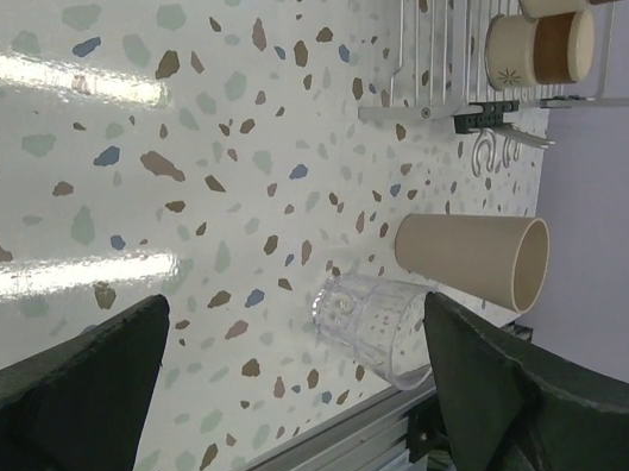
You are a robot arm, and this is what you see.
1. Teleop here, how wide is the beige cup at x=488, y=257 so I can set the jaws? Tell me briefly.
Somewhere near 7.2 cm.
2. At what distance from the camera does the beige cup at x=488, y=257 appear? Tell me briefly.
Somewhere near 40.1 cm.
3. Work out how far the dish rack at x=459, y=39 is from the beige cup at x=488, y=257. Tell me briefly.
18.1 cm or so.
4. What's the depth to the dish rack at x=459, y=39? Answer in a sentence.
I'd estimate 33.2 cm.
